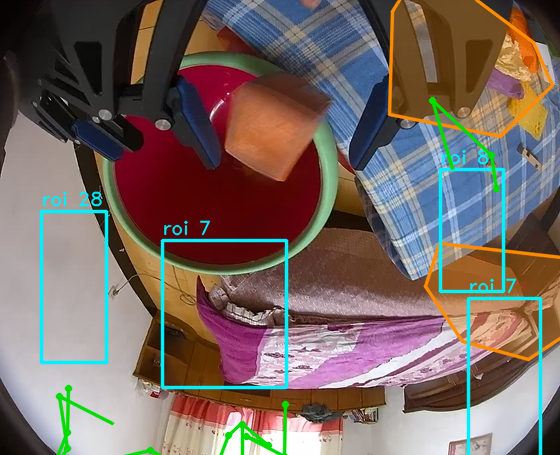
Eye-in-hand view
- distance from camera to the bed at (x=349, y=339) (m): 0.570
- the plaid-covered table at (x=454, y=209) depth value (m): 0.205
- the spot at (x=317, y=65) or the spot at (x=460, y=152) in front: spot at (x=317, y=65)
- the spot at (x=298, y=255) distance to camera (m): 0.607
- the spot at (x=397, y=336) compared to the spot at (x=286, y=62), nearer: spot at (x=286, y=62)
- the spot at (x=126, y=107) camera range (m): 0.062
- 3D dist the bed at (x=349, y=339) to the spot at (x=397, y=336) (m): 0.204
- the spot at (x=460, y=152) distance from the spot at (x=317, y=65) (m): 0.168
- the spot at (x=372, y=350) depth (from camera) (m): 0.624
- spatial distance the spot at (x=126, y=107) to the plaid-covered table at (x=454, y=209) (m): 0.316
